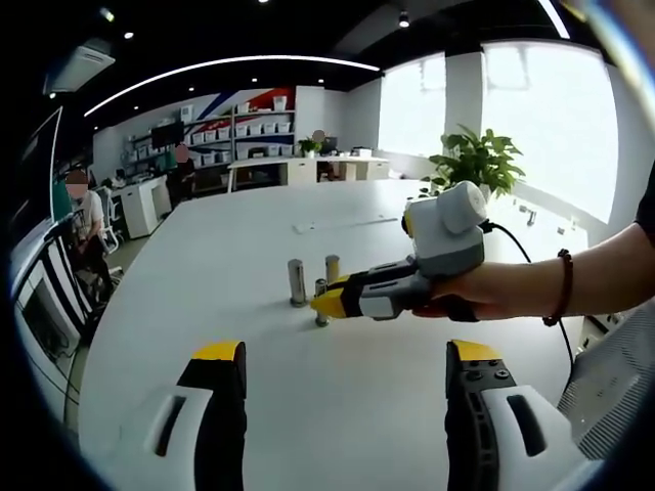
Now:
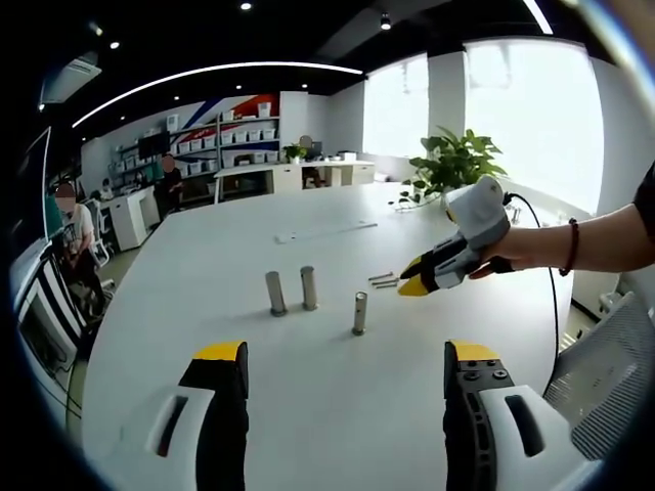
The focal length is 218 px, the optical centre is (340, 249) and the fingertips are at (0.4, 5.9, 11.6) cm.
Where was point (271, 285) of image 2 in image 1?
[292, 274]
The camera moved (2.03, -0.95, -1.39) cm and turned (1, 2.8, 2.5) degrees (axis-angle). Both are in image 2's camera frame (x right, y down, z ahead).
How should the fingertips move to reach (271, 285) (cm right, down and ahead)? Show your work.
Same point in image 1: (292, 274)
Lens distortion: too large to triangulate
Depth ≈ 27.4 cm
Right of the camera ≈ -9.1 cm
Down from the camera ≈ 4.8 cm
From the fingertips = (right, down, depth) - fingertips = (-9.1, 4.8, 27.4) - (0.4, 5.9, 11.6) = (-9.5, -1.1, 15.8) cm
Would the fingertips close on that exact spot? no
